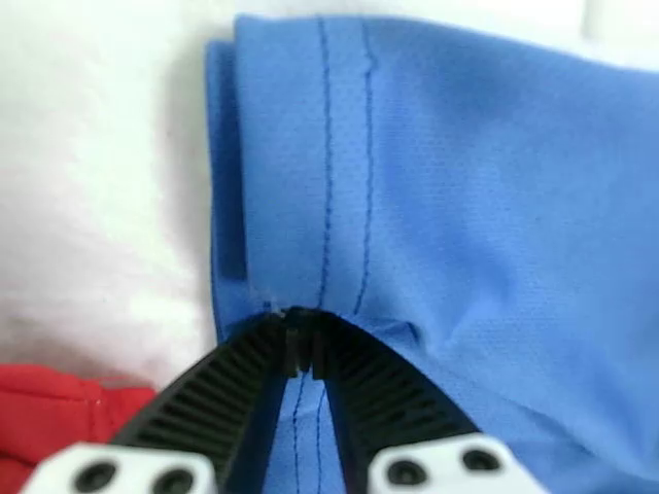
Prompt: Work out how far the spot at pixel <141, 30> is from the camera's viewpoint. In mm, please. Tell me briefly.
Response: The camera is separated from the spot at pixel <141, 30> by 98 mm.

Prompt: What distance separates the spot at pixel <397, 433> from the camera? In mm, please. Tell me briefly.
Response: In this image, the depth of the spot at pixel <397, 433> is roughly 83 mm.

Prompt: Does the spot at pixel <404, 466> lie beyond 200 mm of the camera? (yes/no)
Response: no

